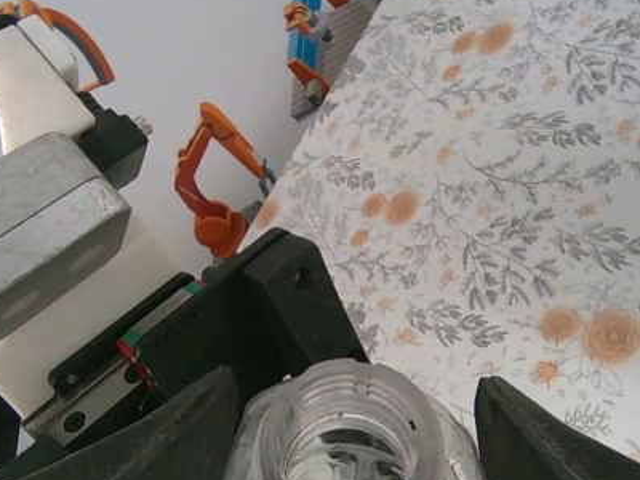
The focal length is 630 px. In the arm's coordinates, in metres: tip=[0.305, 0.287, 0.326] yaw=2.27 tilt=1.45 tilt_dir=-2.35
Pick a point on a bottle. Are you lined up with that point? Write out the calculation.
Bottle: pixel (341, 461)
Where the gripper would land if it went straight down: (355, 387)
Gap right in the picture ≈ 0.004 m
Gap up in the picture ≈ -0.020 m
Picture right, in the arm's axes = (cos(yaw), sin(yaw)) = (cos(2.27), sin(2.27)) = (-0.644, 0.765)
Picture up, in the arm's axes = (-sin(yaw), cos(yaw)) = (-0.765, -0.644)
Move = gap right * picture right + gap up * picture up = 0.004 * (-0.644, 0.765) + (-0.020) * (-0.765, -0.644) = (0.013, 0.016) m
New position = tip + move = (0.305, 0.287) + (0.013, 0.016) = (0.318, 0.303) m
Length of the move = sqrt(0.013^2 + 0.016^2) = 0.021 m
Lined up (within 0.02 m)? 0.021 >= 0.02, so no
